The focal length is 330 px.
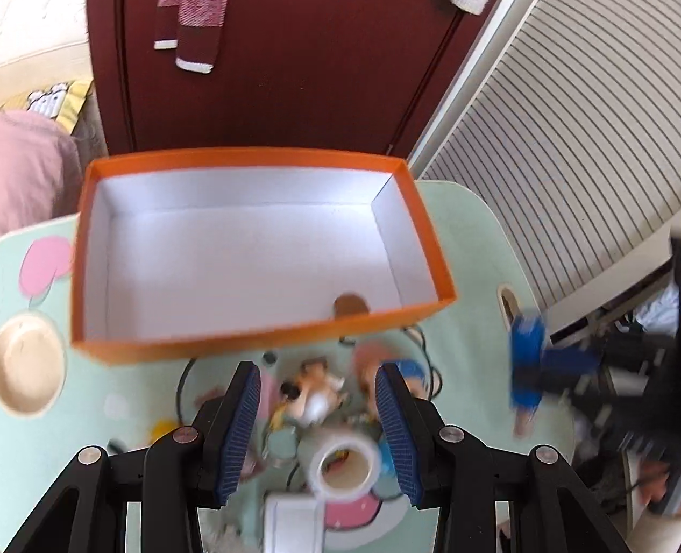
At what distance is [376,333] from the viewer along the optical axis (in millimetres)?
262

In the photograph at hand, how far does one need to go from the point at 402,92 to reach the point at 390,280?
0.64 metres

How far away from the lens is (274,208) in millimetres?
274

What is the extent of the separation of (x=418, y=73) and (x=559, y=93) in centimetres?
34.1

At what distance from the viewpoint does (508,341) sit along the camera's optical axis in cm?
31.2

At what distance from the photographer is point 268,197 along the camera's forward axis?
0.27 metres

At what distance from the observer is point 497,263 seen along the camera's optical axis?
0.36 metres

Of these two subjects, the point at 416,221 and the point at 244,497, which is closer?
the point at 244,497

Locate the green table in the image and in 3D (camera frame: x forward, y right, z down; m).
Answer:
(467, 228), at (0.362, 0.147, -0.056)

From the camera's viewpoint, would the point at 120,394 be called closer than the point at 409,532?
Yes

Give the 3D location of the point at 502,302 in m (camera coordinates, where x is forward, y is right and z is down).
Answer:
(0.334, 0.178, 0.026)

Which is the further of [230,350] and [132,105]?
[132,105]

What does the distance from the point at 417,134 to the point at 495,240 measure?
588 millimetres

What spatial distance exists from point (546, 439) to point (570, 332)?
1.182ft

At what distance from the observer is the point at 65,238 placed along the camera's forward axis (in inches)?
7.82

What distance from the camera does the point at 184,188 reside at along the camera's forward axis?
224 mm

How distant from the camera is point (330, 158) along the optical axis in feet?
0.81

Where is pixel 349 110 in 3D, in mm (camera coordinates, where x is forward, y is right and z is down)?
(742, 29, -406)
